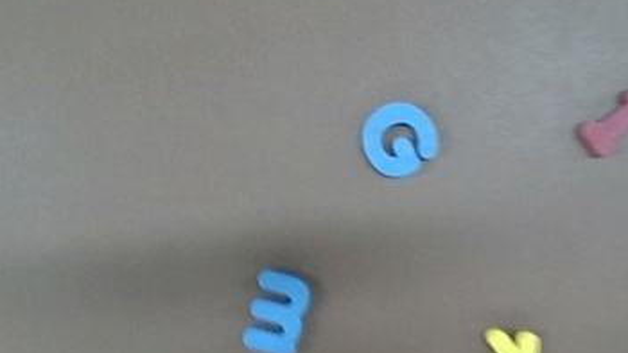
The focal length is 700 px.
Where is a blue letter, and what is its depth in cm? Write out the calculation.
Location: (397, 162)
Opposite edges: (369, 162), (428, 115)
Apparent size = √((428 − 369)² + (162 − 115)²) = 75 px
Physical size ≈ 3.4 cm
Depth = focal length × physical size ÷ apparent size = 700 × 3.4 ÷ 75 = 31.7 cm
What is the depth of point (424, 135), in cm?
31.0
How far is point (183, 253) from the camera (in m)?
0.32
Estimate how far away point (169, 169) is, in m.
0.32
